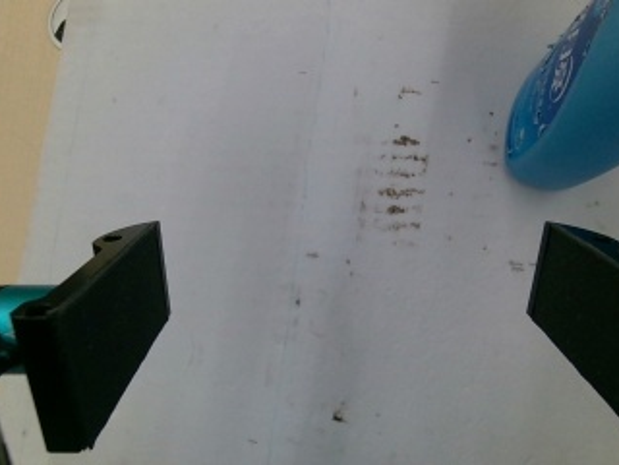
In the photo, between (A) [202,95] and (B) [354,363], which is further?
(A) [202,95]

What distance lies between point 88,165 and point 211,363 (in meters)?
0.17

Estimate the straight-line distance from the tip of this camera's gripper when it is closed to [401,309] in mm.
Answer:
160

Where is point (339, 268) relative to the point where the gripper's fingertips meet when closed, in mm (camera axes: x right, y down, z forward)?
(9, 16, 156)

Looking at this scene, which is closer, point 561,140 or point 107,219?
point 561,140

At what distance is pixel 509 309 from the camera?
25.1 cm

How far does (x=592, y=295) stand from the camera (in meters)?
0.08

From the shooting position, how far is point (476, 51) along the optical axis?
26.5cm

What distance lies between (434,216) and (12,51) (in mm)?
356

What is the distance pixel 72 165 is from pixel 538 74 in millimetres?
310

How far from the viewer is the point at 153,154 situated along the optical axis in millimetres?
295

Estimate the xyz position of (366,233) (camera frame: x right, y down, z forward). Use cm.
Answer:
(3.6, 0.1, 26.7)

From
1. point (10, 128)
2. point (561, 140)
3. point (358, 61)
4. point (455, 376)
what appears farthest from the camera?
point (10, 128)

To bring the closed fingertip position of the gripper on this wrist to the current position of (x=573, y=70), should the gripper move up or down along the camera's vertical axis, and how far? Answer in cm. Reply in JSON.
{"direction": "up", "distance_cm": 7.5}

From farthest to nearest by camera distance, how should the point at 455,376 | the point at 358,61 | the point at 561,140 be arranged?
1. the point at 358,61
2. the point at 455,376
3. the point at 561,140

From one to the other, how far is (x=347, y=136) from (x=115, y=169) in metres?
0.17

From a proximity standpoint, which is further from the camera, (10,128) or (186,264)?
(10,128)

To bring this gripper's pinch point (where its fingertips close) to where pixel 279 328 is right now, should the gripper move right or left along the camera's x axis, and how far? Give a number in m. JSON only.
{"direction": "left", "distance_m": 0.030}

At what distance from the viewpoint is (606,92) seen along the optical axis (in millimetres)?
157

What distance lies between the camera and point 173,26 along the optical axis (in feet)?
0.98

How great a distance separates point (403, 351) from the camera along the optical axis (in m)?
0.26

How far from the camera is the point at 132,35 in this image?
1.000 ft

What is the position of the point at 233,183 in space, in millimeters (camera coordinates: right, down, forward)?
(-52, -33, 284)

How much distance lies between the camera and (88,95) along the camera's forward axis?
30.7 cm

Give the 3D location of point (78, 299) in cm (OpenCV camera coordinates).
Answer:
(-3.8, 1.1, 6.8)

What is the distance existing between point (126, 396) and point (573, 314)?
0.28 m

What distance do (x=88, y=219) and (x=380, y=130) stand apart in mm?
215
